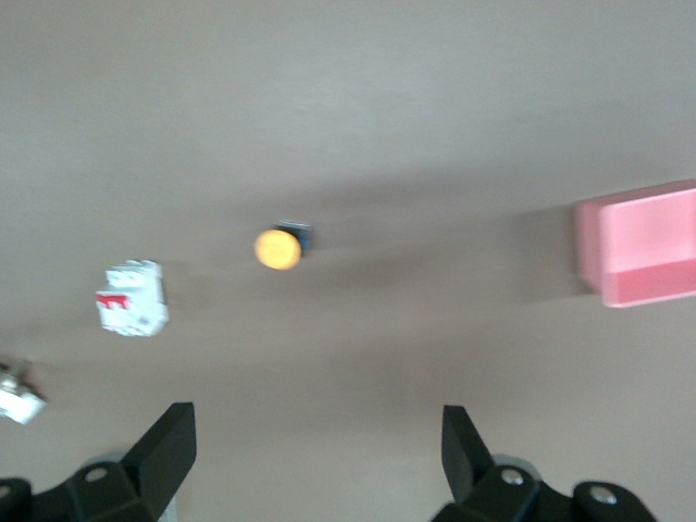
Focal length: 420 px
Fingertips: closer than 16 cm to the yellow button?
Answer: no
